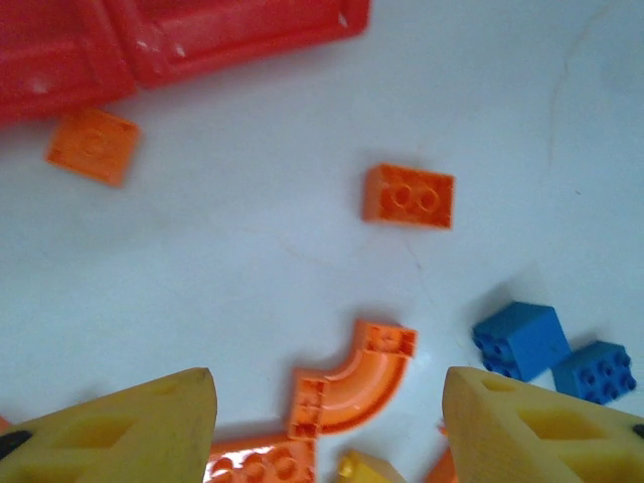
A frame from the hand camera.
Prompt: To center the red tray at (61, 55) on the gripper's axis, what sideways and vertical motion is required (cm)?
Response: Left: 10.6 cm / up: 7.1 cm.

Prompt: Follow the gripper's pointing line: does it get within 4.7 cm of the small orange brick at (95, 141)? (yes/no)
Response: No.

Prompt: left/right distance from the fingertips to the blue brick at (521, 341)
(Unit: cm)
Response: Right: 11.3 cm.

Prompt: How far forward is the small orange brick at (95, 141), measured from the fingertips along where the gripper points (cm)?
Response: 11.9 cm.

Prompt: From where this photo was taken, how far away is the red tray at (61, 55) (cm)?
Response: 15.6 cm.

